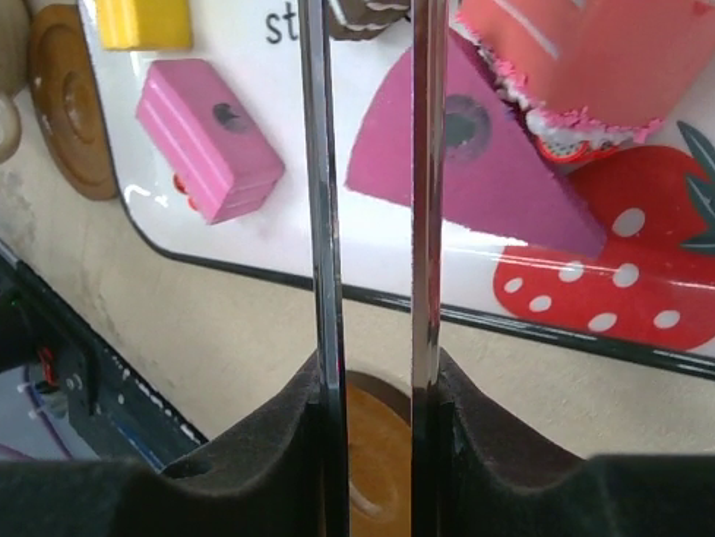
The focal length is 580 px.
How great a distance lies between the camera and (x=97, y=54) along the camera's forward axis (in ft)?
0.986

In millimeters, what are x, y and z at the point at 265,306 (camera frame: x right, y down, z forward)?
(-47, 20, 297)

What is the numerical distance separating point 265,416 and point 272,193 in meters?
0.177

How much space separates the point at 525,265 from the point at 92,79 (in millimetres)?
247

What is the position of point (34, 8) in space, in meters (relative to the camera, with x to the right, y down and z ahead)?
(-0.195, -0.157, 0.361)

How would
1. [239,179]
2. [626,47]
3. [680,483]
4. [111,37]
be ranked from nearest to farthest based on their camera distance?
[680,483] → [626,47] → [239,179] → [111,37]

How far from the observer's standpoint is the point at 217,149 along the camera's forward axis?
0.773 feet

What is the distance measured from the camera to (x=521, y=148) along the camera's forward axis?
0.143m

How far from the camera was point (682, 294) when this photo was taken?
156 mm

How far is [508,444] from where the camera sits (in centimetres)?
8.1

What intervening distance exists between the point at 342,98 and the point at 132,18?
101 mm

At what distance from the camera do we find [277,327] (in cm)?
29.5

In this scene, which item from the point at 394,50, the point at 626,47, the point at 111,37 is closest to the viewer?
the point at 626,47

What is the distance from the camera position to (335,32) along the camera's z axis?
186mm

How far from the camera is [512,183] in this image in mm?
146

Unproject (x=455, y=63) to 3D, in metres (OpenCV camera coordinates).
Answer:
(0.025, -0.051, 0.144)

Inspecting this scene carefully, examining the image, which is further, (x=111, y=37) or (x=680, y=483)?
(x=111, y=37)

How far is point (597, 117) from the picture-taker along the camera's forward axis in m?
0.129

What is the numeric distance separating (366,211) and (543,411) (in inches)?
4.00

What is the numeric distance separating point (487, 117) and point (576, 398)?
4.18 inches

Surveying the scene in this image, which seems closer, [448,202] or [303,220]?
[448,202]

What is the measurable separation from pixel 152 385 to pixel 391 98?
328 millimetres

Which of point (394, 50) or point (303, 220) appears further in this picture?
point (303, 220)
